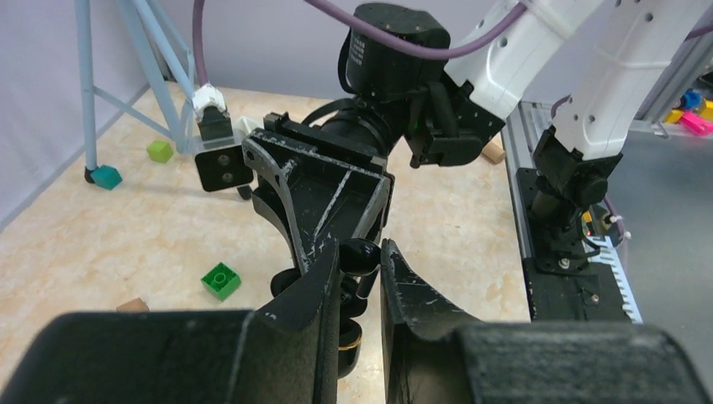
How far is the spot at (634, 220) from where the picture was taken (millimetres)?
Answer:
Around 542 mm
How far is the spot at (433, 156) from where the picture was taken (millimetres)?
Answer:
Around 317 mm
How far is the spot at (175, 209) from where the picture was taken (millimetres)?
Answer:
Around 525 mm
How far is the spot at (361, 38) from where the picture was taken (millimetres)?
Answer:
Around 256 mm
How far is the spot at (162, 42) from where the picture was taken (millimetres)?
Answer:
Around 420 mm
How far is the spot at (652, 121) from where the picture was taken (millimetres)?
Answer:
Around 712 mm
